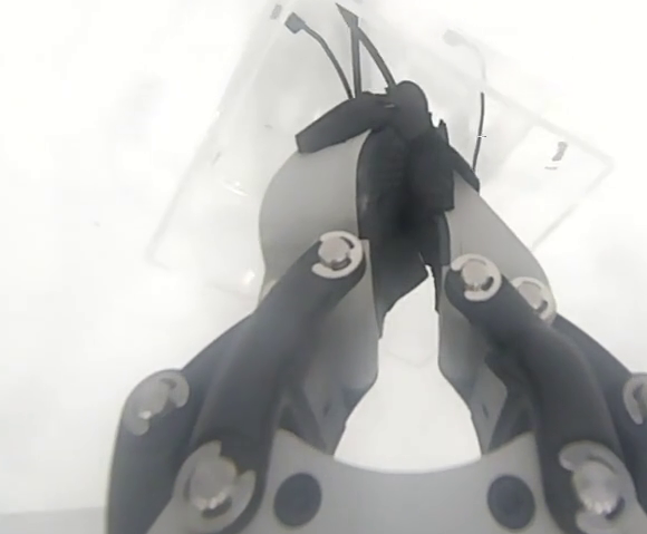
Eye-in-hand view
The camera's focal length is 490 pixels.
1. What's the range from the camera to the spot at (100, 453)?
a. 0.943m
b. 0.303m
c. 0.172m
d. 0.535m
b
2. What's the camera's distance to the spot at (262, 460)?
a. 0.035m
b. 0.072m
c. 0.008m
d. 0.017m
b
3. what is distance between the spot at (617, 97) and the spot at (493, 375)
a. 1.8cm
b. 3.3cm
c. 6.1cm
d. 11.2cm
d
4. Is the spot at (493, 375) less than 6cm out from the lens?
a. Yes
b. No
b
